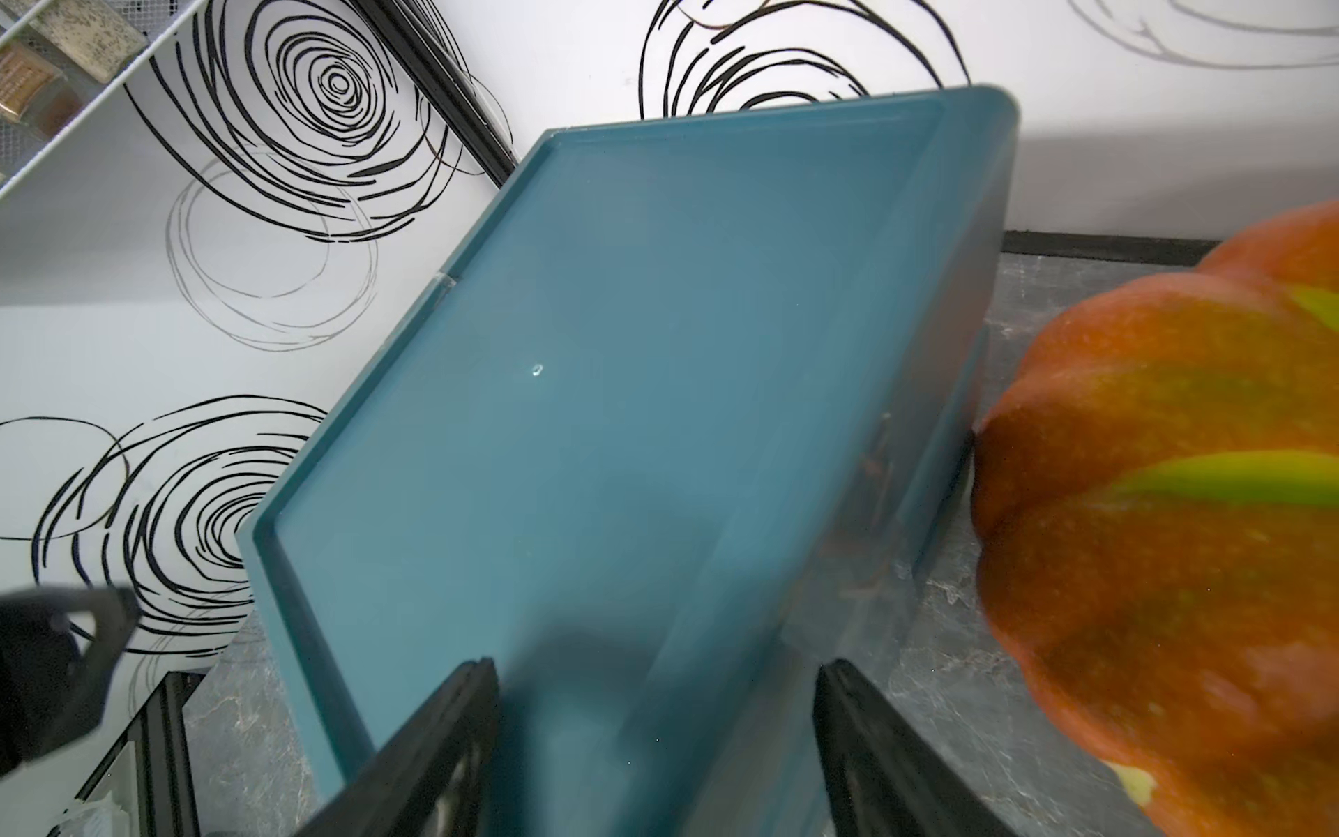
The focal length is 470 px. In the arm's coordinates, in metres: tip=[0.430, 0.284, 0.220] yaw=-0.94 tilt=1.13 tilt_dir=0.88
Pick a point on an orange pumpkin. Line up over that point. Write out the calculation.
Orange pumpkin: at (1155, 492)
Spot straight below the gripper: (658, 682)
Error right in the image ≈ 0.124 m
Error up in the image ≈ 0.051 m
Image right, in the arm's axes = (cos(yaw), sin(yaw)) = (cos(-0.94), sin(-0.94)) = (0.590, -0.808)
Image up, in the arm's axes = (-sin(yaw), cos(yaw)) = (0.808, 0.590)
Move = error right * image right + error up * image up = 0.124 * (0.590, -0.808) + 0.051 * (0.808, 0.590) = (0.114, -0.070) m
Goal = tip + move = (0.430, 0.284) + (0.114, -0.070) = (0.544, 0.214) m
Distance to move = sqrt(0.114^2 + (-0.070)^2) = 0.134 m
Lined up to begin with (within 0.02 m)? 0.134 >= 0.02, so no
